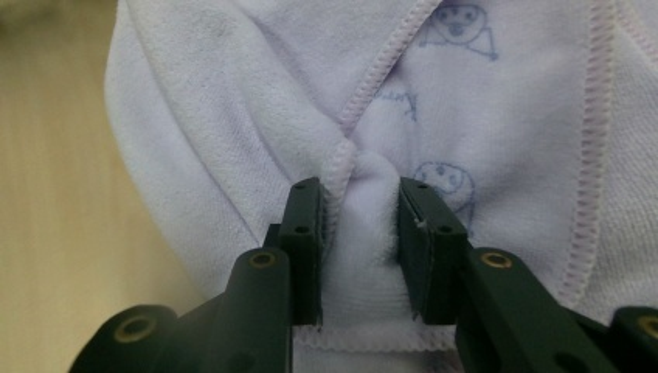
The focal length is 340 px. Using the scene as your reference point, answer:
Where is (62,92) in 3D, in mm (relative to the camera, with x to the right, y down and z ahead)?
(-174, -62, 220)

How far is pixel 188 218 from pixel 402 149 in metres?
0.076

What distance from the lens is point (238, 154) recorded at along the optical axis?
11.3cm

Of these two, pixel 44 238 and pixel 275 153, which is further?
pixel 44 238

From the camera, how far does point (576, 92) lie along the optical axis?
9.6 cm

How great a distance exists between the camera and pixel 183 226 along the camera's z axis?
116mm

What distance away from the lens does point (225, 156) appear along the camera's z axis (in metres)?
0.113

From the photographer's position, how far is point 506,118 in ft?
0.328

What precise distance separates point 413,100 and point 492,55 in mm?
29

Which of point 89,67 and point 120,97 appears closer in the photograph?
point 120,97

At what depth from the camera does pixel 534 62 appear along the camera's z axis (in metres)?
0.103

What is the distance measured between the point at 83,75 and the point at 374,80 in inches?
8.52

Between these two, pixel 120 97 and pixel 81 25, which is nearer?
pixel 120 97

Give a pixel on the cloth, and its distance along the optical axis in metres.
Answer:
(360, 226), 0.095 metres

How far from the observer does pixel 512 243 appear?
0.313 feet

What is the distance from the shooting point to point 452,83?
0.371ft

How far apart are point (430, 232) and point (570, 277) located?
48 millimetres

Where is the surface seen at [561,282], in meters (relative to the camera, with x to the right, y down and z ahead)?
(0.063, 0.025, 0.090)
